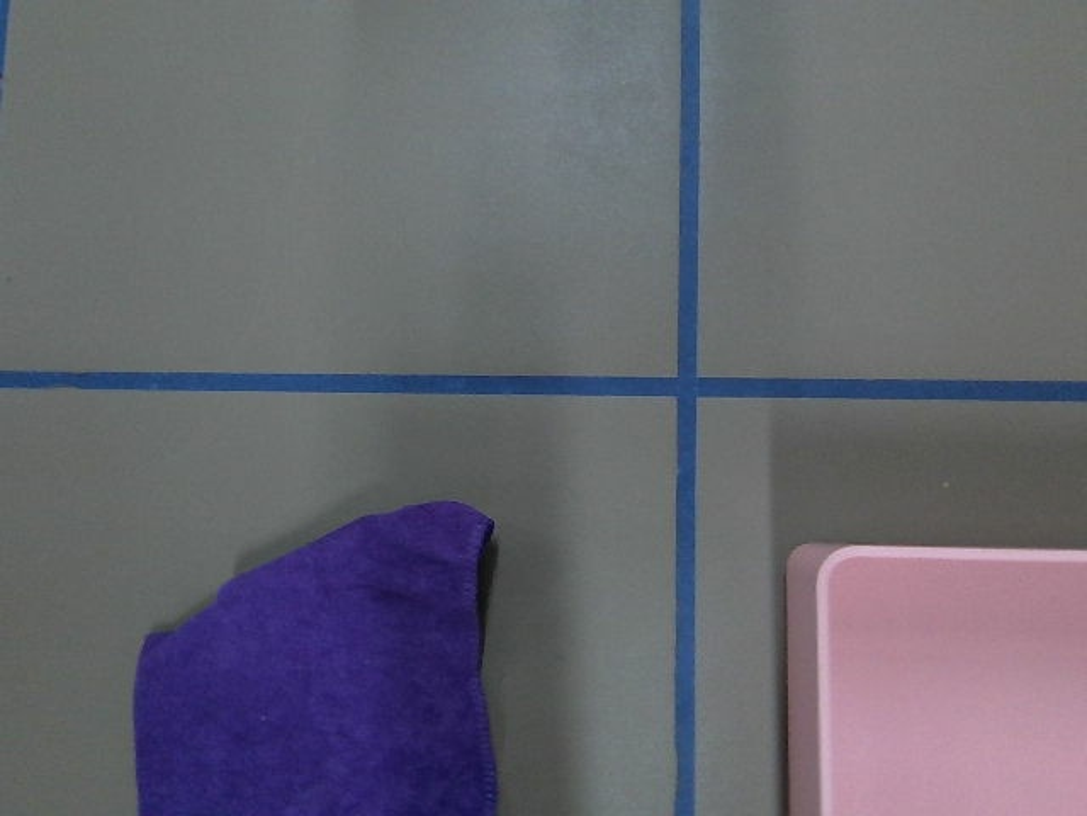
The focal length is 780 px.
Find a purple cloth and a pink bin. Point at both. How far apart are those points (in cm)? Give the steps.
Purple cloth: pixel (318, 692), depth ≈ 40.4 cm
Pink bin: pixel (938, 662), depth ≈ 37.9 cm
Offset across the image ≈ 30.8 cm
Depth offset = 40.4 - 37.9 = 2.5 cm
Straight-line distance = √(offset across the image² + depth offset²) = √(30.8² + 2.5²) = 30.9 cm
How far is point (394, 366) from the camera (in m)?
0.42
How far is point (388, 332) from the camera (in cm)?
42.4
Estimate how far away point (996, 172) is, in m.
0.40
